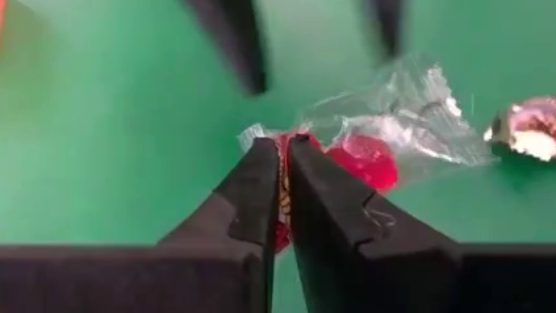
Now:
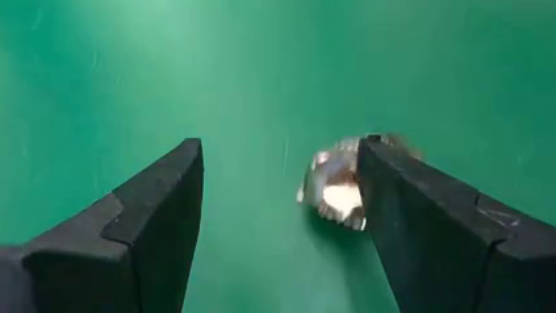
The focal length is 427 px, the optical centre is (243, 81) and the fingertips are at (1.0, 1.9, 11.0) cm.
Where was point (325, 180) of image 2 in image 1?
[514, 127]
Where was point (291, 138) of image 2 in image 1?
[478, 93]
